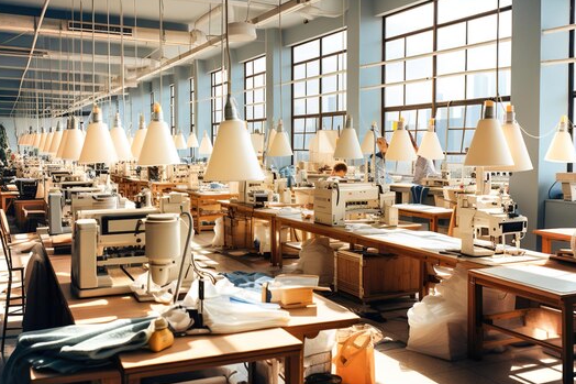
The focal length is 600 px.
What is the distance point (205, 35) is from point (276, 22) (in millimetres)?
2104

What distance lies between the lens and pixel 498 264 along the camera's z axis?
14.4ft

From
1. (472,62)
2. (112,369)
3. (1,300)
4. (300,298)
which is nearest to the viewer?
(112,369)

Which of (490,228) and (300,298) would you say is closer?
(300,298)

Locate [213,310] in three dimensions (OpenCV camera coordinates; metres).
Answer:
(-0.32, 0.52, 2.63)

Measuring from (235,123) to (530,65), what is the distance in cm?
670

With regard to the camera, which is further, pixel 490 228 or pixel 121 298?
pixel 490 228

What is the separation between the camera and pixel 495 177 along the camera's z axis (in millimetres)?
9089

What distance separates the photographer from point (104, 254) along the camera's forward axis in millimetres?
3451

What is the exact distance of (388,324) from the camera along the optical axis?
5.29 m

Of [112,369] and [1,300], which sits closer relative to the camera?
[112,369]

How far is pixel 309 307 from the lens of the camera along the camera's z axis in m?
2.97

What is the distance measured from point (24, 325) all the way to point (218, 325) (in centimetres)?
198

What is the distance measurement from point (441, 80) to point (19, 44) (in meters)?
9.82

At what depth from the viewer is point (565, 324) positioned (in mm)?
3635

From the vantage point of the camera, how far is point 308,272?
22.0 ft

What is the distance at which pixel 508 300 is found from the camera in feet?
15.5

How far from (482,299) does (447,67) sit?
268 inches

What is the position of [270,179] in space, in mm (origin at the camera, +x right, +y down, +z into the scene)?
(-269, -193, 9515)

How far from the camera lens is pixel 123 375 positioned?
2.23 meters

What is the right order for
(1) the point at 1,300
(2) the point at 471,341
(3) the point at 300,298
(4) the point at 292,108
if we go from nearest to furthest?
(3) the point at 300,298 → (2) the point at 471,341 → (1) the point at 1,300 → (4) the point at 292,108

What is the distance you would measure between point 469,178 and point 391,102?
3.38 meters

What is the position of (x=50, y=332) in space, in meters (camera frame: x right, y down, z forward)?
(-0.96, 0.57, 2.45)
